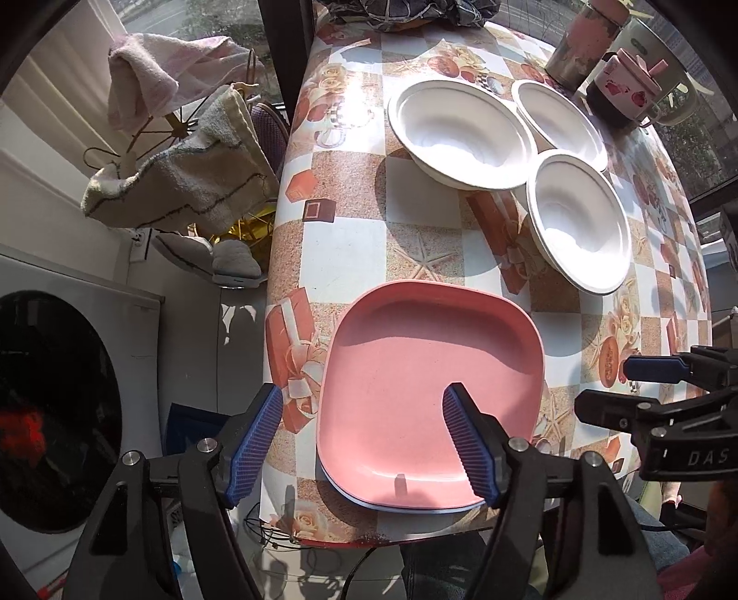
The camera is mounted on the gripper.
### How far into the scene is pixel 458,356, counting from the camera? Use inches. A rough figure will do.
7 inches

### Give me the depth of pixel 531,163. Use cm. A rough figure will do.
18 centimeters

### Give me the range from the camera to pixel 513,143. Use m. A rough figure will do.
0.19 meters

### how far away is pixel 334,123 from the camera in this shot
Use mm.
215 millimeters

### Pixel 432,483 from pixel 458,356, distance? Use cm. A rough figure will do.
9 centimeters

